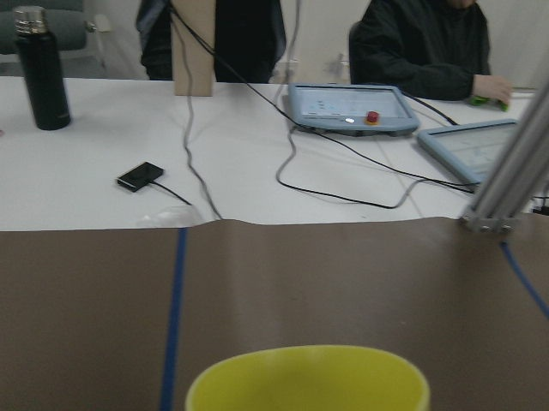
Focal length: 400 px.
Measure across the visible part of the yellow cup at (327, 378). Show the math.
Real size ≈ 8.2 cm
Edges: (197, 378), (424, 378)
Size in pixels = 424 − 197 = 227 px
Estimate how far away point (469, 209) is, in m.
0.507
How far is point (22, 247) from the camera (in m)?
0.451
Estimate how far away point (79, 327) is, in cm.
37.1
